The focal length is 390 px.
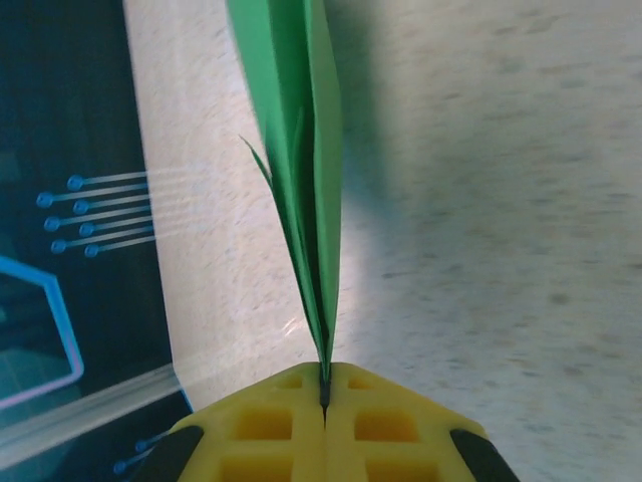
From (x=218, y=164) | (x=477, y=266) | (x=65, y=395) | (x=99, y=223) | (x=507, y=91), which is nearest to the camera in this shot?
(x=507, y=91)

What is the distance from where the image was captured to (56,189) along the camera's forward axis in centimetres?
51.9

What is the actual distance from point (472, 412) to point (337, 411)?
0.371 feet

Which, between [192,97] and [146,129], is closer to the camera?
[192,97]

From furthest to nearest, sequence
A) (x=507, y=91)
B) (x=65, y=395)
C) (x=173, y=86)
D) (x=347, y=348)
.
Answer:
(x=65, y=395) → (x=173, y=86) → (x=347, y=348) → (x=507, y=91)

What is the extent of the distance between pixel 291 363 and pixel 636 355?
223 millimetres

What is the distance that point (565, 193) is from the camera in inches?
4.30

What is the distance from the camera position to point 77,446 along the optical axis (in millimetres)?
657

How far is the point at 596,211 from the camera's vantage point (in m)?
0.104

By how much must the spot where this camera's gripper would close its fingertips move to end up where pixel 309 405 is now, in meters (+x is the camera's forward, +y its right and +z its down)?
(-0.024, -0.003, -0.005)

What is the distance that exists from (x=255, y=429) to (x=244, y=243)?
24.7 cm

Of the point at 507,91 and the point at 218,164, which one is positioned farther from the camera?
the point at 218,164

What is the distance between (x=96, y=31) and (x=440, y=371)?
21.05 inches

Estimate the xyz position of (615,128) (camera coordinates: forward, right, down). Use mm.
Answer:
(96, 73, -28)

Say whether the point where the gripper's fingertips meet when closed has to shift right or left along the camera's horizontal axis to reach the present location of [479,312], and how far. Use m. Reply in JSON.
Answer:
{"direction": "right", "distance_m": 0.057}

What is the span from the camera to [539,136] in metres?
0.111

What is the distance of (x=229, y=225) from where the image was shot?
329 mm

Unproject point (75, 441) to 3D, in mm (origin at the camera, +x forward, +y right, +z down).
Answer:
(661, -420, 343)

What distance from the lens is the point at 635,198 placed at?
0.316 ft

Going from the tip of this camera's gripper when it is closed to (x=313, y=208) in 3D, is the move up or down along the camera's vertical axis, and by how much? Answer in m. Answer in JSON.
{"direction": "up", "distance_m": 0.042}

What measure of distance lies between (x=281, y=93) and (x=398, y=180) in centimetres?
7.8

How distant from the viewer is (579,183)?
10.6cm

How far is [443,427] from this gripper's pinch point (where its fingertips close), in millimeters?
36

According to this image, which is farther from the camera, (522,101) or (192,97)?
(192,97)

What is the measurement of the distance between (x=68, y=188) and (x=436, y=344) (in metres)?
0.547

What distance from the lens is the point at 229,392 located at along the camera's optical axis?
45.7cm

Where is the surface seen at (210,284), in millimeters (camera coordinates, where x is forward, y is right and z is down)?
(414, -118, 47)
